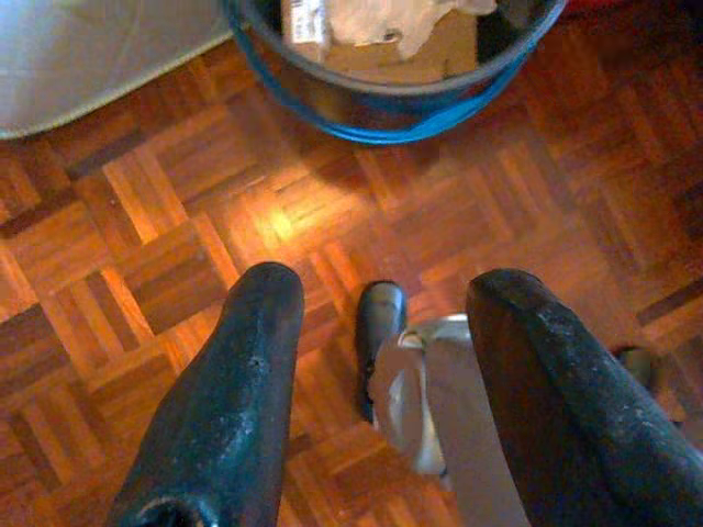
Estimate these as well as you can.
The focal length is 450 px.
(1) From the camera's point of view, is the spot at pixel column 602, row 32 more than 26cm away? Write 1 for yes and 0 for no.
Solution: 1
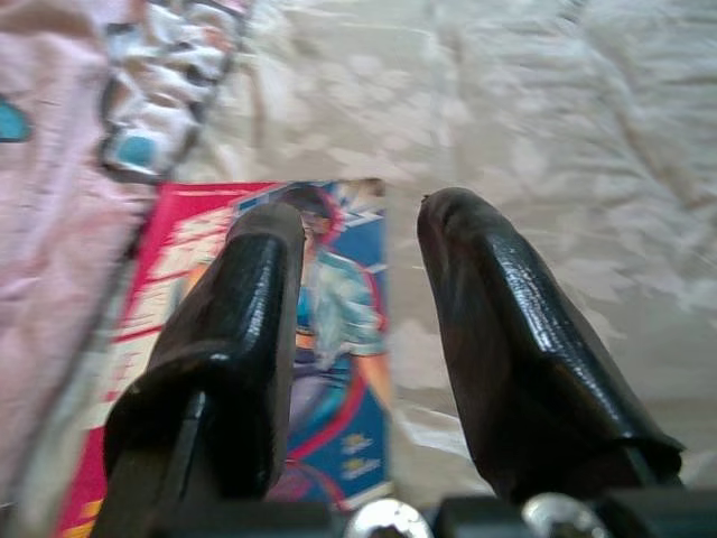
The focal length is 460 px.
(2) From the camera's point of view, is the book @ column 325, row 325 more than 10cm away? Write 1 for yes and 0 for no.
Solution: 1
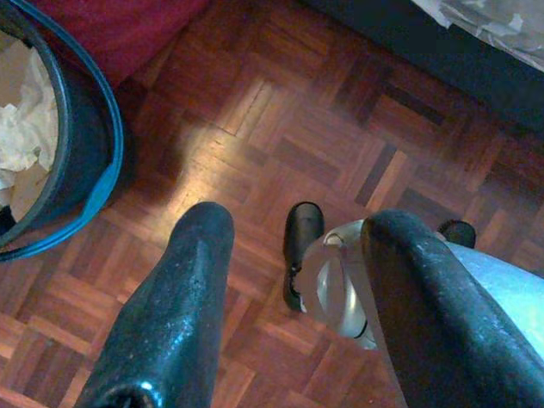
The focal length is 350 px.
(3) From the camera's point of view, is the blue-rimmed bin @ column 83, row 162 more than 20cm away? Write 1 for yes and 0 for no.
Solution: 1
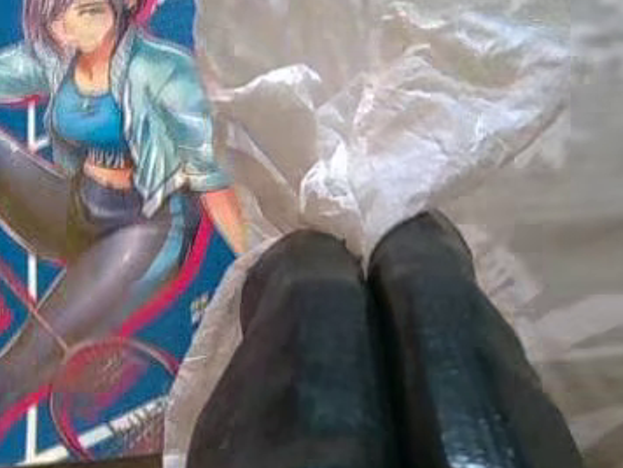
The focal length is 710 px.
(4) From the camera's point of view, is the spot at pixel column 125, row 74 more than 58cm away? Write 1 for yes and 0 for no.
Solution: 0
